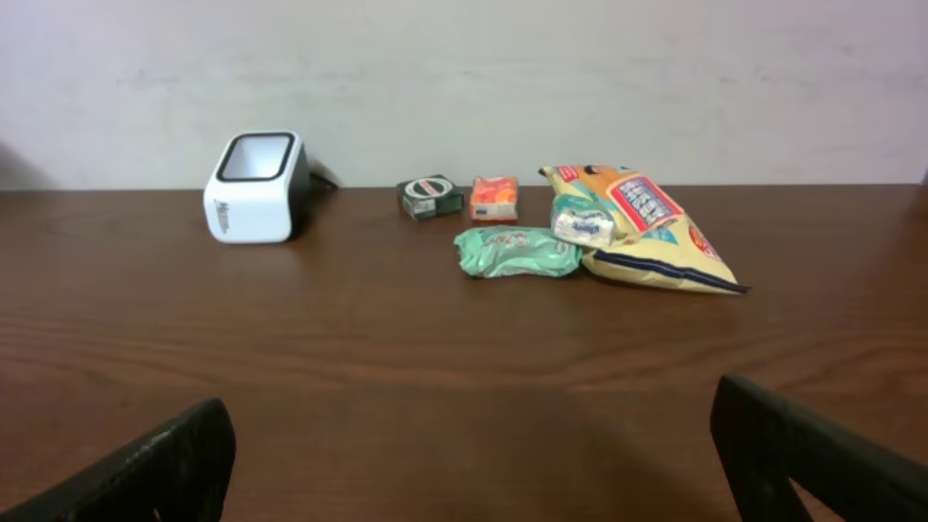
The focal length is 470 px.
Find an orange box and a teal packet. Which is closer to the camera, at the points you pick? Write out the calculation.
Orange box: at (495, 195), depth ≈ 50.3 cm
Teal packet: at (503, 251), depth ≈ 41.4 cm
Depths: 41.4 < 50.3
Answer: teal packet
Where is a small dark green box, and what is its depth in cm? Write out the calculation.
Location: (429, 196)
Edge pixels: (400, 203), (459, 190)
Apparent span = √((459 − 400)² + (203 − 190)²) = 60 px
Actual span ≈ 6.7 cm
Distance = focal length × actual span ÷ apparent span = 470 × 6.7 ÷ 60 = 52.5 cm
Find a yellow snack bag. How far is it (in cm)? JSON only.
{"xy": [661, 254], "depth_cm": 37.9}
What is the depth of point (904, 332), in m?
0.35
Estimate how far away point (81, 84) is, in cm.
56.7
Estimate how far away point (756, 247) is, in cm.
46.8
